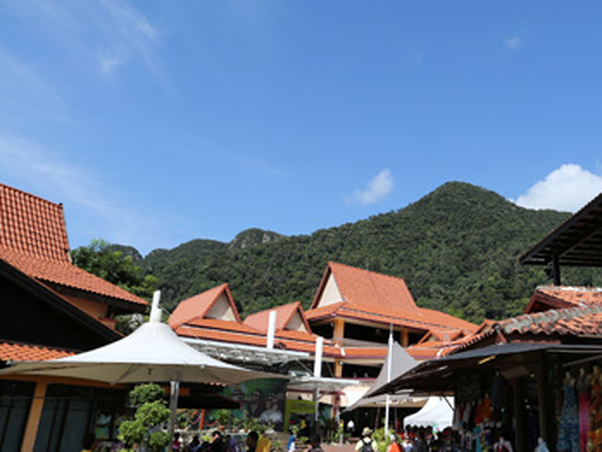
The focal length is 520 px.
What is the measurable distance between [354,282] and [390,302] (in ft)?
12.6

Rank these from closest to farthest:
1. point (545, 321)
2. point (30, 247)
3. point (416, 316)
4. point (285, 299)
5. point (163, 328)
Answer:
point (545, 321) < point (163, 328) < point (30, 247) < point (416, 316) < point (285, 299)

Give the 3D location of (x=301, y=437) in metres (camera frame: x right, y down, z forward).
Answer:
(0.12, 10.44, 25.51)

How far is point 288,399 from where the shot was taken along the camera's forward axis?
2886cm

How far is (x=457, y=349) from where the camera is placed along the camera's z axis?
33.5ft

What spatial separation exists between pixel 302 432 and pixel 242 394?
3.90 metres

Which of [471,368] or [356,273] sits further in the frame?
[356,273]

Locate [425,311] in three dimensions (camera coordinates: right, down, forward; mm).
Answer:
(11221, 7701, 45167)

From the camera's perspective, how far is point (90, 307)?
65.5 feet

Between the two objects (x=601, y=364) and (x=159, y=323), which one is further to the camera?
(x=159, y=323)

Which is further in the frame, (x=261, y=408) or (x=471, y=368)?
(x=261, y=408)

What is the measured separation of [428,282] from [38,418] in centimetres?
6734

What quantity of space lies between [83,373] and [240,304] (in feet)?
216

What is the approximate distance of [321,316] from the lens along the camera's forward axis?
40.3 meters

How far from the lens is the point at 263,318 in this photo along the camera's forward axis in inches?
1654

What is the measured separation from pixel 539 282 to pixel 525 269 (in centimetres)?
584

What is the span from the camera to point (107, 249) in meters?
40.2

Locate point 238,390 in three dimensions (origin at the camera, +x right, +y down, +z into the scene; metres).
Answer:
(-3.05, 8.69, 27.90)

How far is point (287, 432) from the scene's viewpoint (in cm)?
2647

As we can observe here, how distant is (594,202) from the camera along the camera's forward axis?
1283cm

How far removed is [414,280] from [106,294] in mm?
63093

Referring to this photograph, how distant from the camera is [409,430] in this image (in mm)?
28056

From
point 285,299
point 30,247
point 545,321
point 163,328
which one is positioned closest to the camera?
point 545,321
